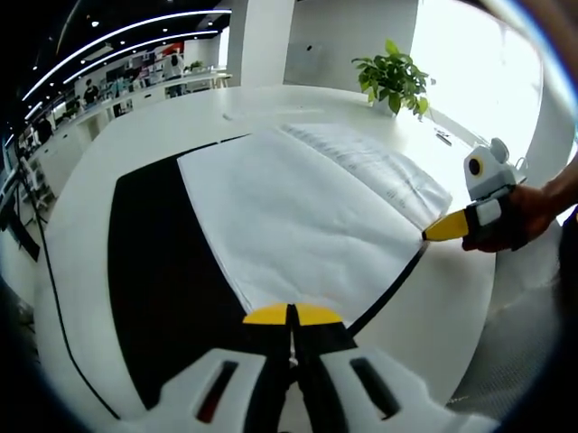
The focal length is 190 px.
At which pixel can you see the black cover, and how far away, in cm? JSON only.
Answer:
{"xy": [163, 270], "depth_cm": 12.5}

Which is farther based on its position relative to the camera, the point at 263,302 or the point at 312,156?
the point at 312,156

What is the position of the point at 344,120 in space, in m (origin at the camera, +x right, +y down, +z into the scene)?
(0.146, -0.266, 0.465)

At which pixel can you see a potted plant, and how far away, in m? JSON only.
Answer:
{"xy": [394, 81], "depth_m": 0.558}

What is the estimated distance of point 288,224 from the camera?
172 millimetres

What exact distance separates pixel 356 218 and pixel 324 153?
0.421 ft

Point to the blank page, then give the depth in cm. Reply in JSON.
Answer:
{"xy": [290, 216], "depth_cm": 17.8}

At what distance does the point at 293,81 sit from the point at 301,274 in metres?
3.710

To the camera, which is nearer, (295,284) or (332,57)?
(295,284)

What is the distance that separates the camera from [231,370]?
0.050m

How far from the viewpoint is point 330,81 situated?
2.395m

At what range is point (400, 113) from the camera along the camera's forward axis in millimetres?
912

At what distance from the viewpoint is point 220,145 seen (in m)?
0.269

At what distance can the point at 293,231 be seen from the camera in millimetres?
167

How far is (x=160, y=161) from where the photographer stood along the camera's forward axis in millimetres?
235

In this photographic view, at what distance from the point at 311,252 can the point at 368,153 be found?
0.231 metres

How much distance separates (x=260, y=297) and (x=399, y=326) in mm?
111

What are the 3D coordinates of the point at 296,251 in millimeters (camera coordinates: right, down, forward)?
(4, 28, 153)

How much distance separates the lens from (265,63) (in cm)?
207.8

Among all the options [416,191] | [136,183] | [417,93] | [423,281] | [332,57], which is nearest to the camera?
[423,281]
